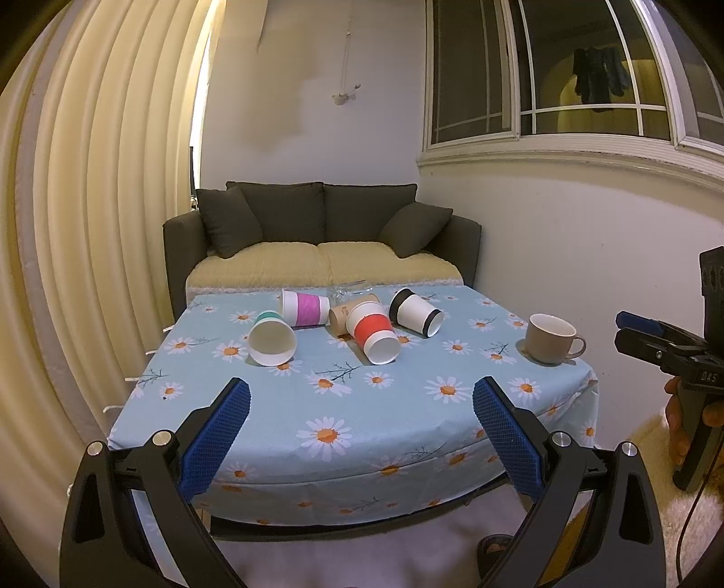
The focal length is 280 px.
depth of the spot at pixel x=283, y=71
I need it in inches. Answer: 47.5
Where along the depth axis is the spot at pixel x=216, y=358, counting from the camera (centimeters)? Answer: 40.3
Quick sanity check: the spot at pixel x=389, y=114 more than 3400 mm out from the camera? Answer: No
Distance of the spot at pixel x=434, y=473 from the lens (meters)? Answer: 0.333
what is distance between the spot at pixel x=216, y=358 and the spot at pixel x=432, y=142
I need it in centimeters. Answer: 166.2
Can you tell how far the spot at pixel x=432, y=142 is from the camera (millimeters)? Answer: 1480
